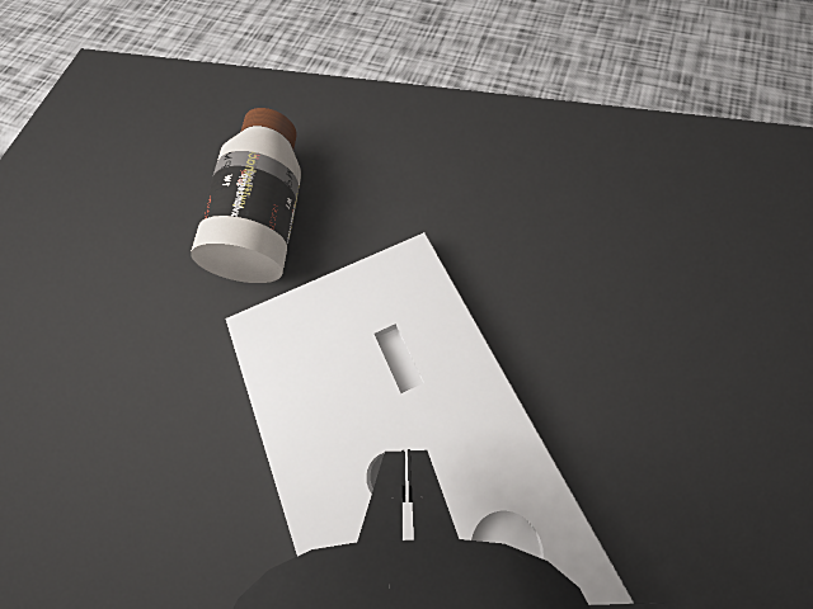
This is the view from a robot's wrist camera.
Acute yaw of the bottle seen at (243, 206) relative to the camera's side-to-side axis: 87°
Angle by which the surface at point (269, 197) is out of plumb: 41°
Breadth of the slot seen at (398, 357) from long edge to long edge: 0.5 inches
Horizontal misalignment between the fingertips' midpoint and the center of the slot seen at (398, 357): 1.8 inches
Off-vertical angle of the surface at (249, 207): 63°
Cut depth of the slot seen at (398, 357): 0.3 inches
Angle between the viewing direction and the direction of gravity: 22°
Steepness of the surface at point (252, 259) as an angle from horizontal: 90°
